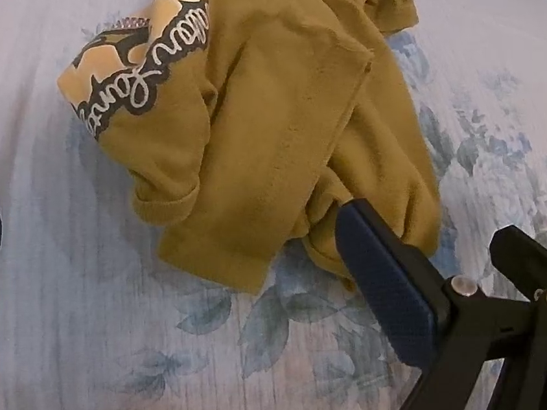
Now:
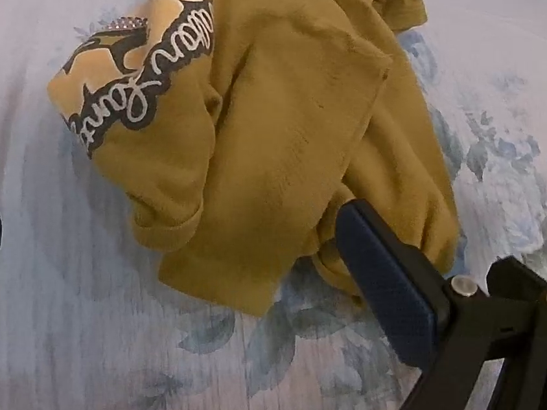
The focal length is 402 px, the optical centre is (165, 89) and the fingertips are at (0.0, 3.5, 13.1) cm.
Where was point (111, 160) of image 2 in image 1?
[115, 141]
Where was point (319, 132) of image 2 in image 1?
[306, 121]
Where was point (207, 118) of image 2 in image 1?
[203, 107]
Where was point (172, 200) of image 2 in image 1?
[170, 178]
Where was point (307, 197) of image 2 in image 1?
[295, 181]
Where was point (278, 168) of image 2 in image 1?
[268, 153]
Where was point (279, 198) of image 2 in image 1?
[269, 181]
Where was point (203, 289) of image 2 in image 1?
[200, 267]
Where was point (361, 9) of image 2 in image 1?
[350, 10]
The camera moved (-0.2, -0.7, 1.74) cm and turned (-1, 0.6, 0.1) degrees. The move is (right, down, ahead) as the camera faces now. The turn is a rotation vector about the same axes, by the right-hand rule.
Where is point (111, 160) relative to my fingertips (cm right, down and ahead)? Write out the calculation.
Same point in image 1: (115, 141)
Lens distortion: small
Corrected for the turn = (115, 141) rotated by (1, -0.6, -0.1) degrees = (111, 134)
Disparity in y = 134 - 160 = -26 px
Pixels from centre = 134 - 89 = 45 px
Depth = (focal length * move down - pixels from centre * move ahead) / disparity = (402 * (-0.7) - 45 * 1.74) / (-26) = (-281.4 - 78.3) / (-26) = -359.7 / (-26) = 13.8 cm
Right of the camera = (x - centre x) * depth / focal length = (111 - 165) * 13.8 / 402 = -1.9 cm
Down from the camera = (y - centre y) * depth / focal length = (160 - 89) * 13.8 / 402 = 2.4 cm
From the fingertips = (right, down, depth) - fingertips = (-1.9, 2.4, 13.8) - (0.0, 3.5, 13.1) = (-1.9, -1.1, 0.7) cm
Is that point where the fingertips would close? maybe
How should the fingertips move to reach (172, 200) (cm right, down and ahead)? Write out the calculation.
Same point in image 1: (170, 178)
Lens distortion: small
Corrected for the turn = (170, 178) rotated by (1, -0.6, -0.1) degrees = (166, 171)
Disparity in y = 171 - 200 = -29 px
Pixels from centre = 171 - 89 = 82 px
Depth = (focal length * move down - pixels from centre * move ahead) / disparity = (402 * (-0.7) - 82 * 1.74) / (-29) = (-281.4 - 142.68) / (-29) = -424.08 / (-29) = 14.6 cm
Right of the camera = (x - centre x) * depth / focal length = (172 - 165) * 14.6 / 402 = 0.3 cm
Down from the camera = (y - centre y) * depth / focal length = (200 - 89) * 14.6 / 402 = 4.0 cm
From the fingertips = (right, down, depth) - fingertips = (0.3, 4.0, 14.6) - (0.0, 3.5, 13.1) = (0.3, 0.5, 1.5) cm
Is that point where the fingertips would close? maybe
